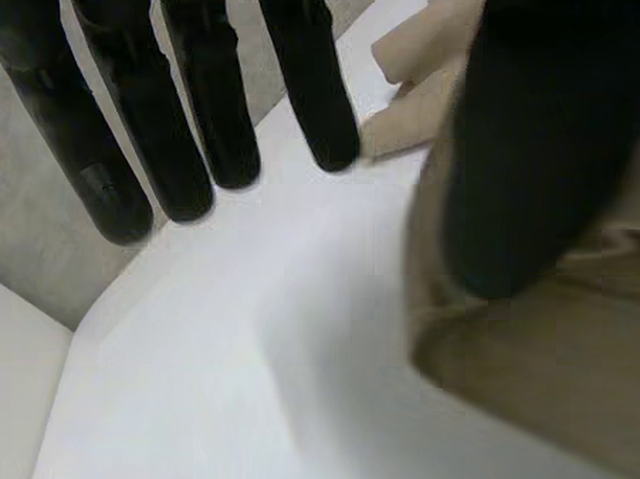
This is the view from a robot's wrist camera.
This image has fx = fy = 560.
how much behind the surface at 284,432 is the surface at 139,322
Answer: 22.4 centimetres
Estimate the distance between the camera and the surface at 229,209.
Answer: 45.3 centimetres
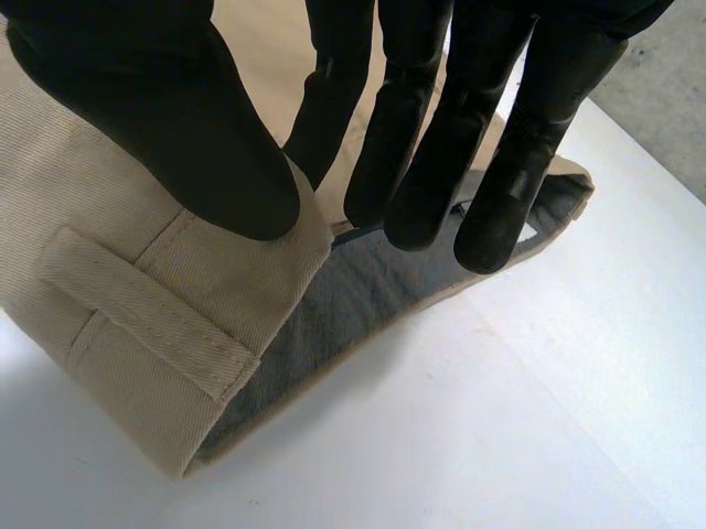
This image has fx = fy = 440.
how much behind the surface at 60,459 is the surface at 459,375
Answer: 8.0 centimetres
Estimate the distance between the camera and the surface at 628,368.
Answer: 26.3 centimetres
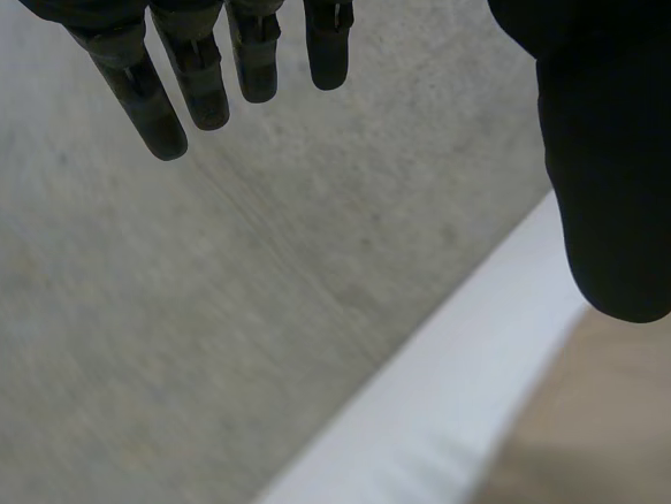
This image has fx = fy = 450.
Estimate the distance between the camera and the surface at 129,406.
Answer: 55.5 centimetres
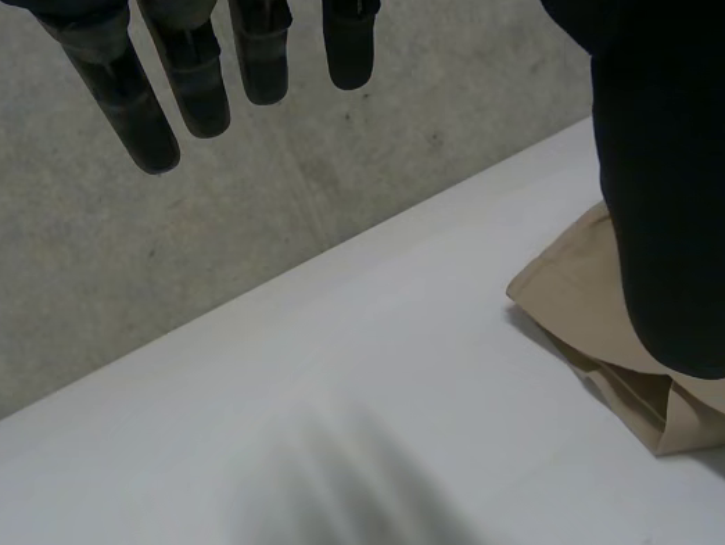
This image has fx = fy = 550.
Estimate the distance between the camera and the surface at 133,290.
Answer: 68.6 centimetres
